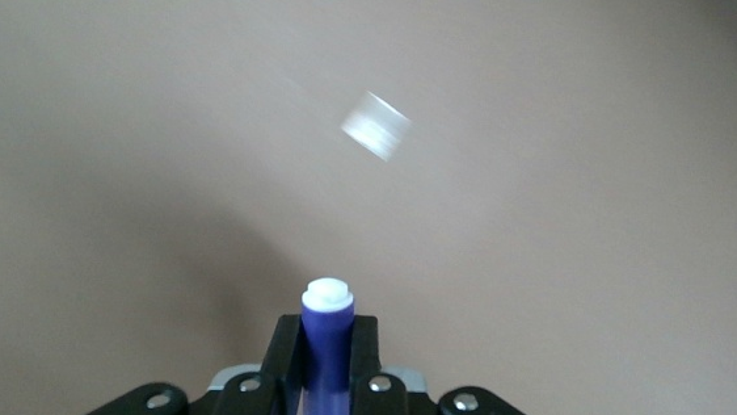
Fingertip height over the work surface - 14.2cm
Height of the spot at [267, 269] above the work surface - 0.0cm
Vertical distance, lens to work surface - 30.6cm
